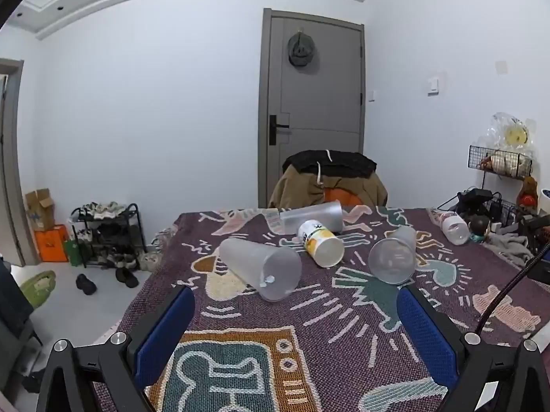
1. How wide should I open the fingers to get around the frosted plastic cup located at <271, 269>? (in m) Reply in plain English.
To grasp the frosted plastic cup located at <271, 269>, the gripper must open about 0.069 meters.
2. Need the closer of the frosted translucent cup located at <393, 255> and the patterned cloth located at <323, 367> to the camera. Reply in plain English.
Of the frosted translucent cup located at <393, 255> and the patterned cloth located at <323, 367>, the one in front from the camera's view is the patterned cloth.
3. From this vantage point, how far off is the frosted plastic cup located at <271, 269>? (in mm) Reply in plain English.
The distance between the lens and the frosted plastic cup located at <271, 269> is 349 millimeters.
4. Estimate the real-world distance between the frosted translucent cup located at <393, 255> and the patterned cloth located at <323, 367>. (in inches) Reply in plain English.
The distance of the frosted translucent cup located at <393, 255> from the patterned cloth located at <323, 367> is about 9.3 inches.
